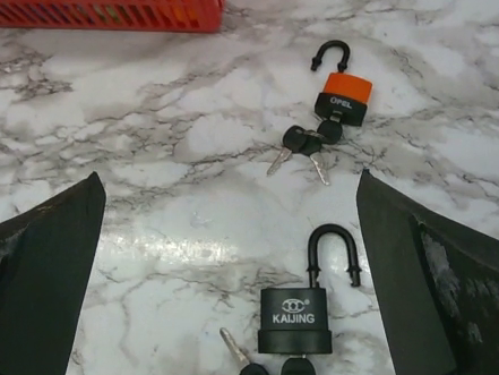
- is the key at column 295, row 135 left of the jaws
- No
- Determine if the end effector, advanced 0.1m along its pointing direction, would still be short of the key at column 295, row 135.
- Yes
- How much further along its pointing direction must the tool tip go to reach the level of the black metal padlock at column 295, row 327?
- 0.021m
- How far should the hand move laterally to line up with the black metal padlock at column 295, row 327?
- Right by 0.043m
